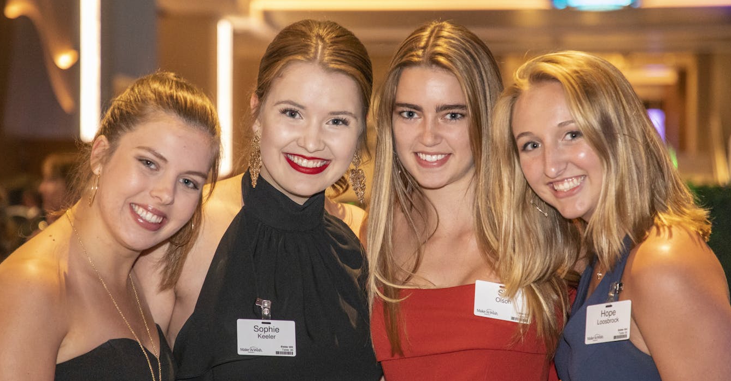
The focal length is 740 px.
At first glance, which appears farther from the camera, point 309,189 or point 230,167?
point 230,167

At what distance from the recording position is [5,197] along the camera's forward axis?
4661 millimetres

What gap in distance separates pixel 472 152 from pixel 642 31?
9.65 metres

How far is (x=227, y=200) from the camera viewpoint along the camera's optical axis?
2.39m

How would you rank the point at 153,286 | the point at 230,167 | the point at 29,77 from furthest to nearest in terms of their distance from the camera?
1. the point at 230,167
2. the point at 29,77
3. the point at 153,286

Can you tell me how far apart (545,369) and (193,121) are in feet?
4.37

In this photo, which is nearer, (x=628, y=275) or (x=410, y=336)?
(x=628, y=275)

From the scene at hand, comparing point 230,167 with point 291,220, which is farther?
point 230,167

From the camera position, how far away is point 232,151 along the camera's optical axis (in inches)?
351

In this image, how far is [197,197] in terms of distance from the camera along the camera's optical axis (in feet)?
6.66

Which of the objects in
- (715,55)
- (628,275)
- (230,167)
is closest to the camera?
(628,275)

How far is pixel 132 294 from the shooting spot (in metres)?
2.12

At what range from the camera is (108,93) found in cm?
664

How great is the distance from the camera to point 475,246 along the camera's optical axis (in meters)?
2.45

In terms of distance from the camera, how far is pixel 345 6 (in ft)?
31.3

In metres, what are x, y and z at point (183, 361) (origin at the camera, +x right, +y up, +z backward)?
(-0.53, -0.50, -2.15)

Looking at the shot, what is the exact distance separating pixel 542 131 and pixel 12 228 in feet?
11.5

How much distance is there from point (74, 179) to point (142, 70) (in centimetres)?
519

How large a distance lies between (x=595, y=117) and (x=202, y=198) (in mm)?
1159

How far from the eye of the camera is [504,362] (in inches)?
88.1

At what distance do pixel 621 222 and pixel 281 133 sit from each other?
40.2 inches

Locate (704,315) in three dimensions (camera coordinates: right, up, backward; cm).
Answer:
(79, -29, -172)

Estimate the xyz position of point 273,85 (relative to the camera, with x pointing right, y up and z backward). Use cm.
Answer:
(-29, 33, -230)
